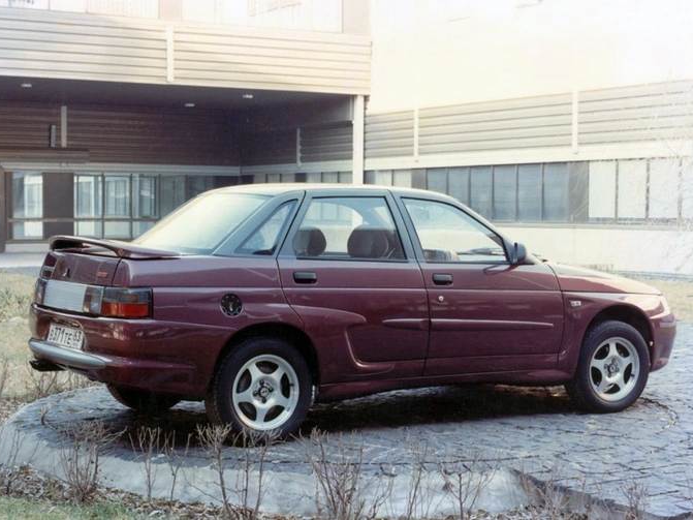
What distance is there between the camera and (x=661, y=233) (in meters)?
26.0

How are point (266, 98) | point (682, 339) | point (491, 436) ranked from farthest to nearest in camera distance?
point (266, 98) > point (682, 339) > point (491, 436)

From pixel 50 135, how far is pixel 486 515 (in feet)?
117

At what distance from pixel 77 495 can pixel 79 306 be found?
1.51 meters

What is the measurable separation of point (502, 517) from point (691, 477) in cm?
128

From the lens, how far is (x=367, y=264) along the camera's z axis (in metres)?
7.67

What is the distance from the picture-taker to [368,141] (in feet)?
119

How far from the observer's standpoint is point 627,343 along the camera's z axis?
8.65 metres

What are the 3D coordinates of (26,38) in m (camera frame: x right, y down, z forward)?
(-8.55, -5.90, 30.40)

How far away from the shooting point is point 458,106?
32.4 m

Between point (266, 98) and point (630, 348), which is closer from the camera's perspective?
point (630, 348)

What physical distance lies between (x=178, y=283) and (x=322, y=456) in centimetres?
176

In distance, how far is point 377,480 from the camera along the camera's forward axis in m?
6.20

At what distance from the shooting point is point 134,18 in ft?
103

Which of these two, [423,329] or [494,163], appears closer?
[423,329]

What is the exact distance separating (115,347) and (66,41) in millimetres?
25462

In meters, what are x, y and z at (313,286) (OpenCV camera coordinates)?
(-0.21, 0.17, 7.35)

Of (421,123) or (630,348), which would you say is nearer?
(630,348)

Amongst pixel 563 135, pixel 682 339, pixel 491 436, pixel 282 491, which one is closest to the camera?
pixel 282 491

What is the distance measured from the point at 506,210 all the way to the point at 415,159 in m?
4.15

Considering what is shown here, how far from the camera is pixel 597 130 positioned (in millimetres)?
28012

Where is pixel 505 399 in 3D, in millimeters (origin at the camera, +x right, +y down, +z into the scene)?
(1277, 1119, 9129)

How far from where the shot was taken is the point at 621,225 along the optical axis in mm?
27354
